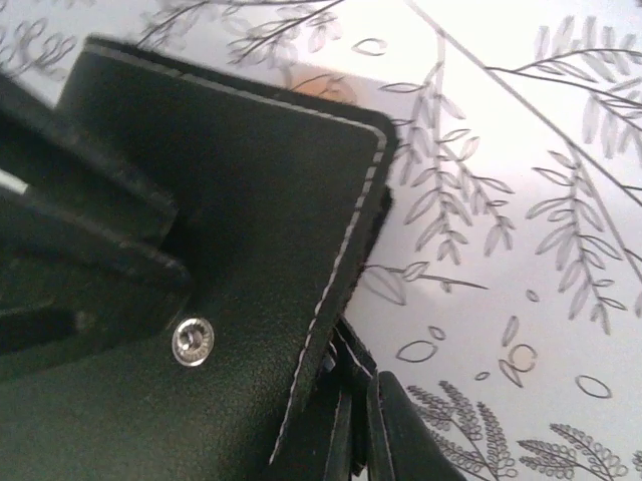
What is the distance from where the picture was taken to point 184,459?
84 millimetres

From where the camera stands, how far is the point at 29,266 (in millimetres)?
52

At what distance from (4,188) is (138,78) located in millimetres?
49

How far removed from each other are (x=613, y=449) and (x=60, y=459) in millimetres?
117

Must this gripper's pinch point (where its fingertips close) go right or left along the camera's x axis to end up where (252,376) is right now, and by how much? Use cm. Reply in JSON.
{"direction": "left", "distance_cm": 2.2}

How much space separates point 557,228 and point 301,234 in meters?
0.057

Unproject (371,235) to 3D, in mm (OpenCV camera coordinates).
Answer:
(12, -1, 97)

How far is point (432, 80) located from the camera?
96 millimetres

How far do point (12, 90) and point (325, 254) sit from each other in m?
0.053

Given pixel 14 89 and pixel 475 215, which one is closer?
pixel 14 89

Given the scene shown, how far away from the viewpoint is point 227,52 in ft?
0.344

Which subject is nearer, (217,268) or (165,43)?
(217,268)

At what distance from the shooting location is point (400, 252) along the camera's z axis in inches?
3.82

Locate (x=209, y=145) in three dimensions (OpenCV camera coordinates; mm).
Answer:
(-22, -19, 87)

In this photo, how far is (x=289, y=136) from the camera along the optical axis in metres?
0.082

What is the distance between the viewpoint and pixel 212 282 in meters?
0.084

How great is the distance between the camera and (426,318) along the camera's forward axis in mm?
96

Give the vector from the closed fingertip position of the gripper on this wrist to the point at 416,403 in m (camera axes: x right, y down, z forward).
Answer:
(0.012, 0.002, 0.001)

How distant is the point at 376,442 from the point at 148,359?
0.156 feet

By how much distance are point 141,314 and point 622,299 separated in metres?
0.096

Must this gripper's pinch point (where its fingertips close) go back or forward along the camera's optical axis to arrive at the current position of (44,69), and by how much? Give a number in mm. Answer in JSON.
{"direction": "forward", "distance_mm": 18}

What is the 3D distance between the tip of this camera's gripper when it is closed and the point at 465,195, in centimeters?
5.0

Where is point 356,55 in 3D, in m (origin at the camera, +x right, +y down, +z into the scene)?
(0.008, -0.043, 0.099)

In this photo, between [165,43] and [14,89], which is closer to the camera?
[14,89]

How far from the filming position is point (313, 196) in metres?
0.080
